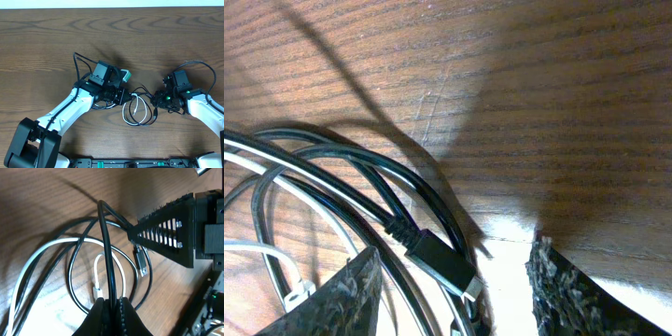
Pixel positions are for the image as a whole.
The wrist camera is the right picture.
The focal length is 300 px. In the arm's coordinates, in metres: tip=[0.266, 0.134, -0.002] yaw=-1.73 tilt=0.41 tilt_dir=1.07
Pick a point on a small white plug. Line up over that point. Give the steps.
Small white plug: pixel (295, 294)
Where the gripper would land: (452, 274)
Gap right in the image ~ -0.092 m
Gap up in the image ~ -0.047 m
Image right, in the arm's axes = (cos(yaw), sin(yaw)) = (cos(-1.73), sin(-1.73)) = (-0.159, -0.987)
Image up, in the arm's axes = (-sin(yaw), cos(yaw)) = (0.987, -0.159)
Move = gap right * image right + gap up * image up = -0.092 * (-0.159, -0.987) + (-0.047) * (0.987, -0.159) = (-0.032, 0.098) m
New position = tip + move = (0.266, 0.134) + (-0.032, 0.098) = (0.234, 0.232) m
Length of the move = sqrt((-0.032)**2 + 0.098**2) = 0.103 m
Lined up before moving (within 0.02 m)? 0.103 >= 0.02, so no
